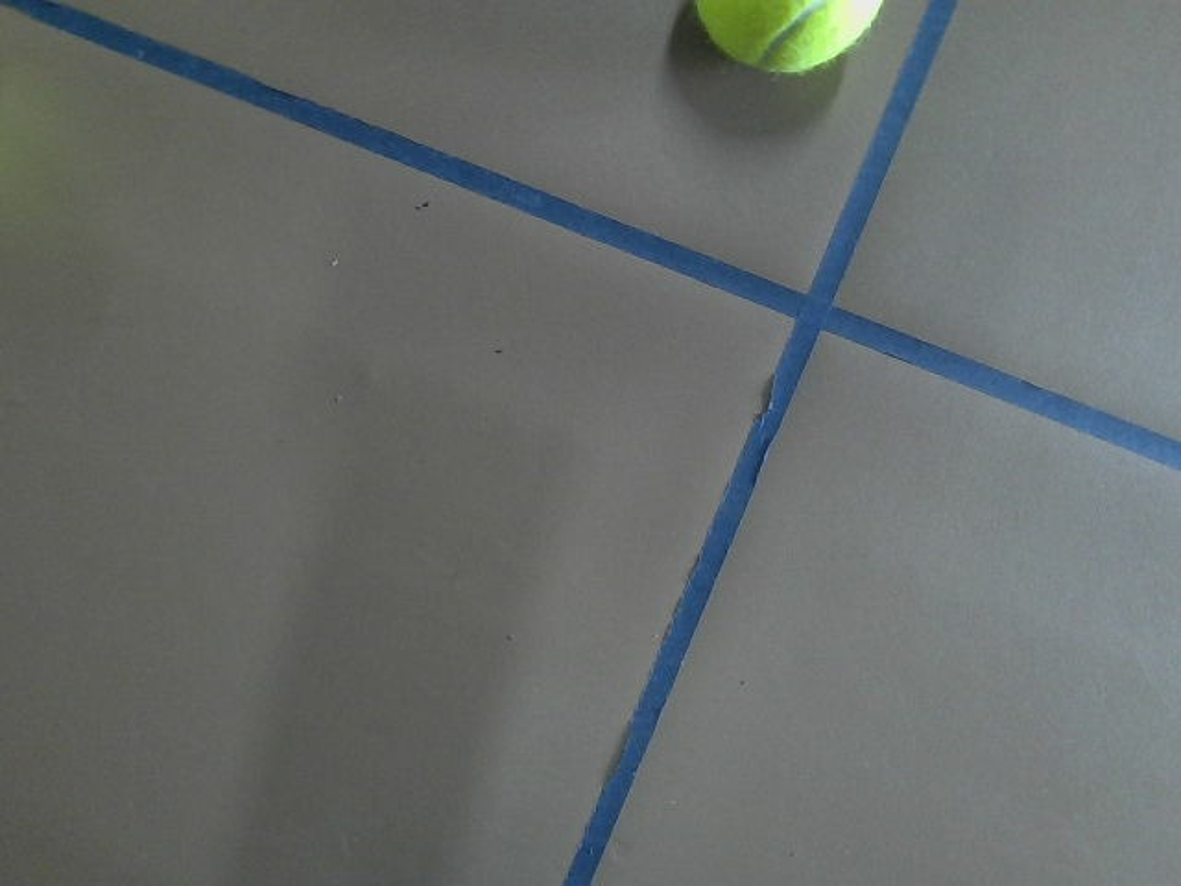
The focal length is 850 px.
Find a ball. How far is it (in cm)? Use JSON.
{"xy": [768, 35], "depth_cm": 28.7}
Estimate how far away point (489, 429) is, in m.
0.342
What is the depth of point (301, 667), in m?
0.349
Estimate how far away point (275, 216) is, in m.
0.342
